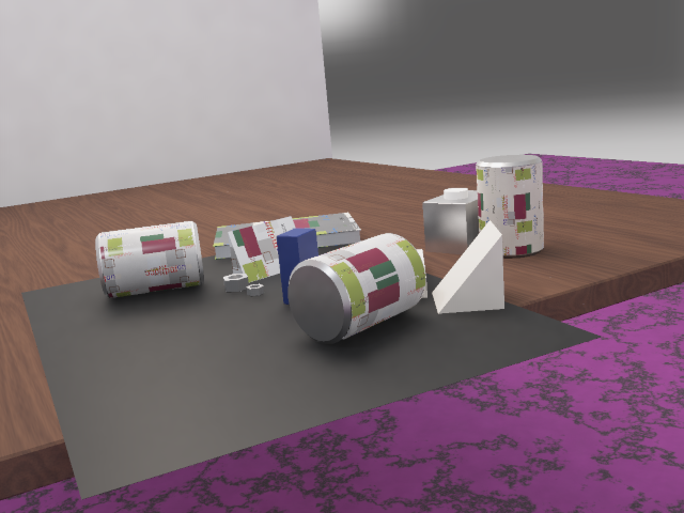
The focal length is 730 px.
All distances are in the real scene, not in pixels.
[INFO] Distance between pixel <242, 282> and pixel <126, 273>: 12cm
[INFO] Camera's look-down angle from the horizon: 14°
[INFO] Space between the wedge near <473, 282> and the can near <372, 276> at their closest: 2cm
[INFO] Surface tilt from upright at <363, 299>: 4°
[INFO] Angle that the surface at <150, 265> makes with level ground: 88°
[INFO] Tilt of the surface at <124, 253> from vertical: 28°
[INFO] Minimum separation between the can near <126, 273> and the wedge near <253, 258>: 3cm
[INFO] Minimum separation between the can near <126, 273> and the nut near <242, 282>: 2cm
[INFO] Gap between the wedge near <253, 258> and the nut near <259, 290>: 4cm
